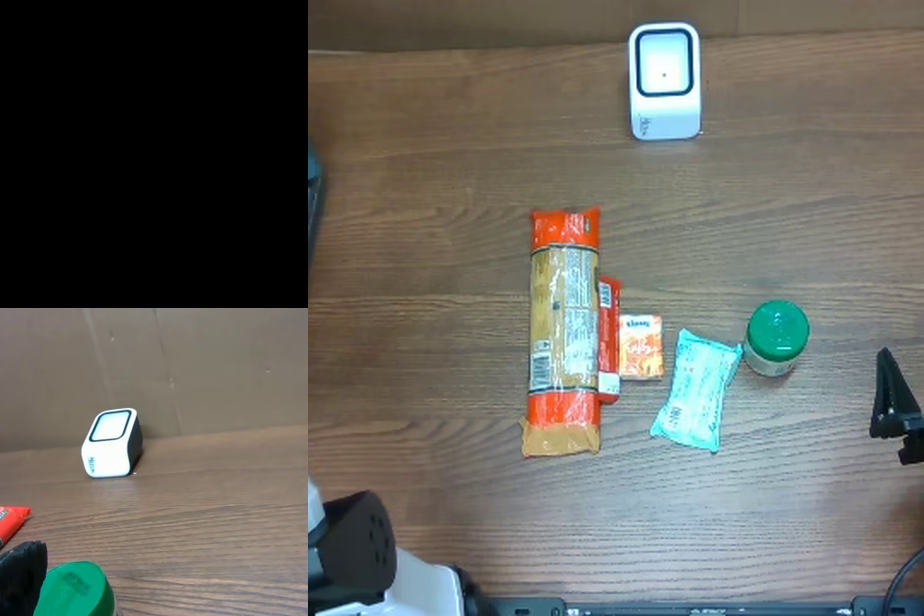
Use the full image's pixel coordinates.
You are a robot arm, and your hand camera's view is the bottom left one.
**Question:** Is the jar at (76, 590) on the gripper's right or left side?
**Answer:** Compared with the jaws, the jar at (76, 590) is off to the left.

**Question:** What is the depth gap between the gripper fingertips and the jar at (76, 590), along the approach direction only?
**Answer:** In the pointing direction, the distance still to close between the jaws and the jar at (76, 590) is 8.2 cm.

